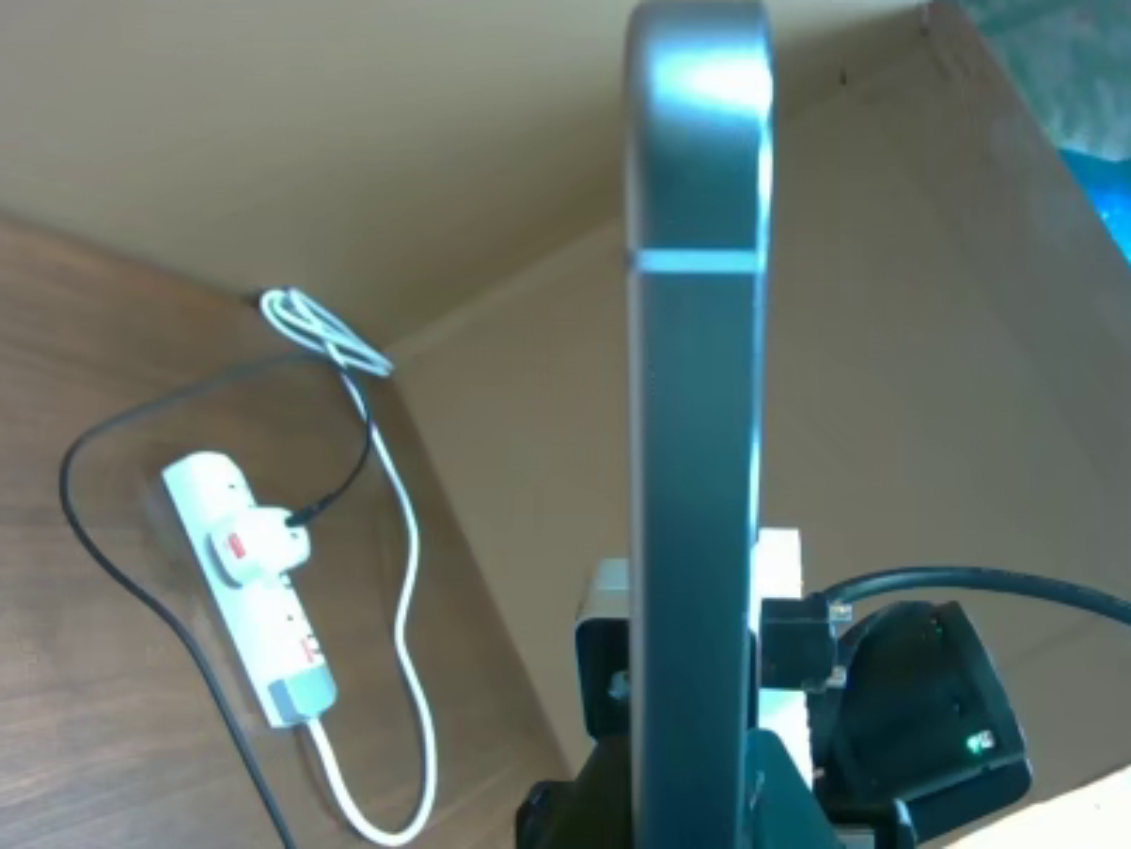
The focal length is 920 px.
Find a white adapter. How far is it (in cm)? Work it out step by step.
Position in the image: (252, 548)
Edge pixels: (210, 452), (323, 711)
Span in pixels = √((323 − 210)² + (711 − 452)²) = 283 px
Actual span ≈ 20.2 cm
Depth = focal length × actual span ÷ span in pixels = 920 × 20.2 ÷ 283 = 65.7 cm
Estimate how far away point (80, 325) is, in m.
0.637
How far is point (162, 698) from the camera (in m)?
0.546
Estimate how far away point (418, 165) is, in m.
0.802
